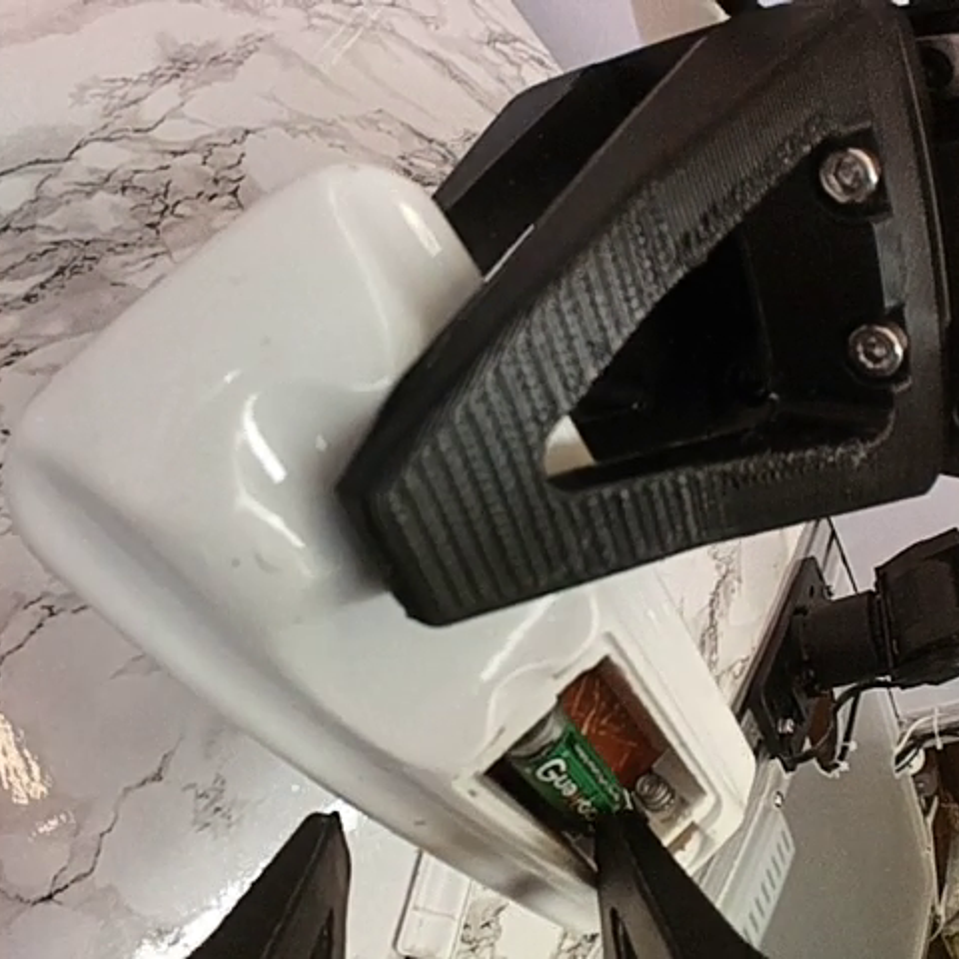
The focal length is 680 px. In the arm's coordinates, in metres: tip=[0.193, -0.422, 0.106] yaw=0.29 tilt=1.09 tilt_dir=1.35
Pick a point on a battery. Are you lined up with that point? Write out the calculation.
Battery: at (552, 758)
Going straight down, the gripper lands at: (471, 844)
Gap right in the image ~ -0.006 m, ignoring height (the point only appears right of the landing spot because of the viewpoint)
Gap up in the image ~ 0.012 m
Image right, in the arm's axes = (cos(yaw), sin(yaw)) = (cos(0.29), sin(0.29)) = (0.958, 0.286)
Image up, in the arm's axes = (-sin(yaw), cos(yaw)) = (-0.286, 0.958)
Move = gap right * image right + gap up * image up = -0.006 * (0.958, 0.286) + 0.012 * (-0.286, 0.958) = (-0.009, 0.010) m
Goal = tip + move = (0.193, -0.422) + (-0.009, 0.010) = (0.184, -0.412) m
Distance to move = sqrt((-0.009)**2 + 0.010**2) = 0.013 m
Lined up (within 0.02 m)? 0.013 < 0.02, so yes
